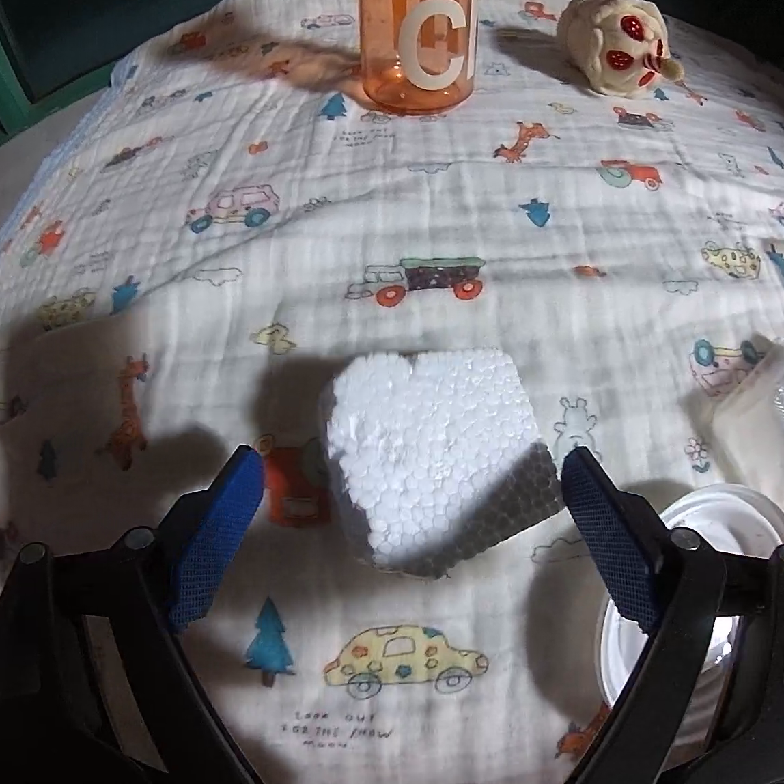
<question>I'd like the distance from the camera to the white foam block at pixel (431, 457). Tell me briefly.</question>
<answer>Roughly 11.3 centimeters from the viewpoint.</answer>
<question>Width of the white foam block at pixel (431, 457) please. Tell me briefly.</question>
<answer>Roughly 6.2 centimeters.</answer>
